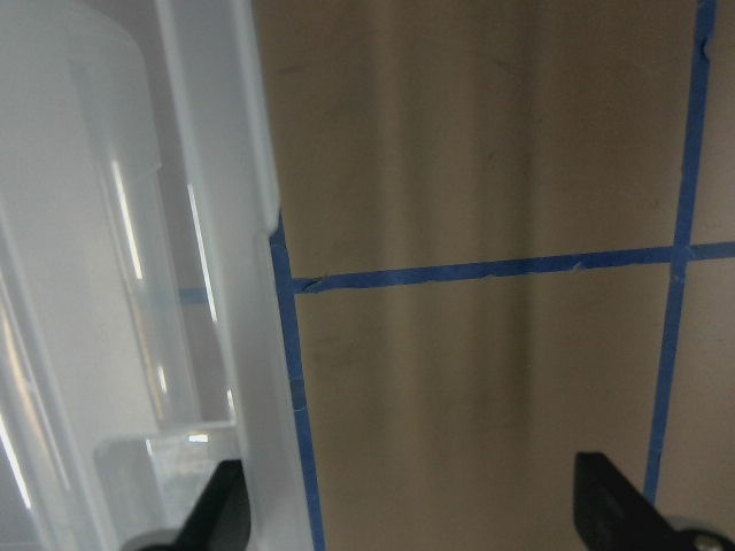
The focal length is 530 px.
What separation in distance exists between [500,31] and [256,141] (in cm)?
14.0

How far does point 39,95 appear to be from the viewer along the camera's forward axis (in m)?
0.277

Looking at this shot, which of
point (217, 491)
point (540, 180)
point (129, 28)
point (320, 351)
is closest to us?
point (217, 491)

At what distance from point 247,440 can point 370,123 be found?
0.215 metres

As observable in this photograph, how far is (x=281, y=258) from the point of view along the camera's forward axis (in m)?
0.312

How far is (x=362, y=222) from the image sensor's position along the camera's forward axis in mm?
306

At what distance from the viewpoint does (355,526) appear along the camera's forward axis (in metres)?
0.377

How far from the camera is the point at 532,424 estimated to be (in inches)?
13.97

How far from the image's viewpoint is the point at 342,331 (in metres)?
0.328

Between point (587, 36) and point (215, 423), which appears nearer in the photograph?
point (587, 36)

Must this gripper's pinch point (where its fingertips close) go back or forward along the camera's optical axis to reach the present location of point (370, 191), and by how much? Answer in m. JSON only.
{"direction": "forward", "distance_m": 0.141}

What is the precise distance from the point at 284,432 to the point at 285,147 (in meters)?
0.182

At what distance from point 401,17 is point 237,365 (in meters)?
0.220

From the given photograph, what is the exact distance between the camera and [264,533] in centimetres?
37.5

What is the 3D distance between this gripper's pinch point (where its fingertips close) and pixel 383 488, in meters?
0.225

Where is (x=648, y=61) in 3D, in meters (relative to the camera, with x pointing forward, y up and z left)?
(0.284, 0.114, -0.148)

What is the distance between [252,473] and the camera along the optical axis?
35.8 cm

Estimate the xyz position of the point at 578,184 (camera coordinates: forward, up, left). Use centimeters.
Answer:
(30.4, 5.2, -11.8)

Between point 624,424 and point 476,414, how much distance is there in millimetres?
101

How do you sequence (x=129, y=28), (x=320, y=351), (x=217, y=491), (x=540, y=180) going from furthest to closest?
(x=320, y=351), (x=540, y=180), (x=129, y=28), (x=217, y=491)

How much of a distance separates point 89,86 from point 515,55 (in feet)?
0.731

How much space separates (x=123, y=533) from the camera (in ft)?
1.200

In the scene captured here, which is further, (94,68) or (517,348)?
(517,348)

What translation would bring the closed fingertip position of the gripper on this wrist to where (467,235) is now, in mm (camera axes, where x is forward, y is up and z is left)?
(151, 81, -45)

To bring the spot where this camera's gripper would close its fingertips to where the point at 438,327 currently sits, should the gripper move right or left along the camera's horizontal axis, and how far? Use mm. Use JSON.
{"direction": "right", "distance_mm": 30}

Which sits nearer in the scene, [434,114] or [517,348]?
[434,114]

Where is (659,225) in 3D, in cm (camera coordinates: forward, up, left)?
(31.4, 2.9, -17.0)
